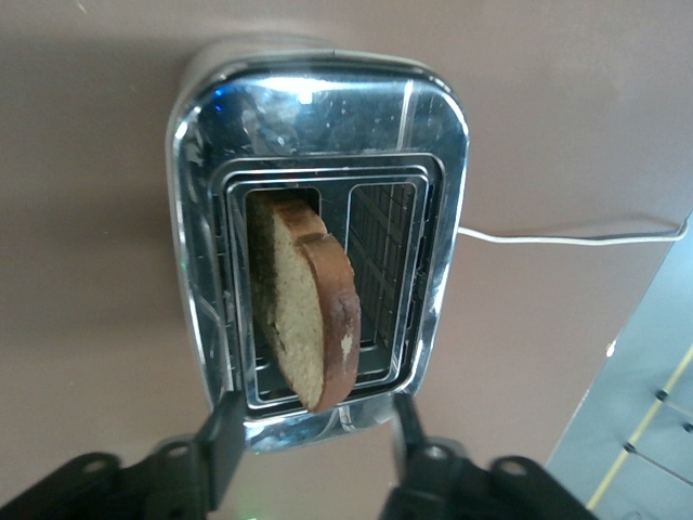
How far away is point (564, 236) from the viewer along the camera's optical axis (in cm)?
53.6

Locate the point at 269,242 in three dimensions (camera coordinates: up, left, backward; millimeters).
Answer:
(10, 41, -216)

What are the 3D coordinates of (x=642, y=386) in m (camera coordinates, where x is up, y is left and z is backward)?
(-0.742, -1.748, -2.471)

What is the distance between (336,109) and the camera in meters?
0.188

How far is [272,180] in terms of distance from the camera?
195 millimetres

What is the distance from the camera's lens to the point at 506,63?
399 millimetres

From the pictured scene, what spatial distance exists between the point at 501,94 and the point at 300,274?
329 mm

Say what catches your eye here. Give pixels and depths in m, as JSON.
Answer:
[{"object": "bread", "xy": [309, 314], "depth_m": 0.196}, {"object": "toaster", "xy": [314, 119], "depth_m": 0.187}]

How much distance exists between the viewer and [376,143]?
7.89 inches

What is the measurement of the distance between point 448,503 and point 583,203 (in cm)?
52.0

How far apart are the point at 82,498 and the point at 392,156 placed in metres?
0.174

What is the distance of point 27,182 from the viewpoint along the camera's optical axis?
32.3 cm

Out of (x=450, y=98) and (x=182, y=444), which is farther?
(x=450, y=98)

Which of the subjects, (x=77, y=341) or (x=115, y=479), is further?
(x=77, y=341)

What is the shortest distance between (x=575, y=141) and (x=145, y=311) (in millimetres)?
493

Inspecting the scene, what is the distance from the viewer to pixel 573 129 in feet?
1.507

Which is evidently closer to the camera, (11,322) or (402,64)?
(402,64)

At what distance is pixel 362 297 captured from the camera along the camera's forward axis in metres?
0.321
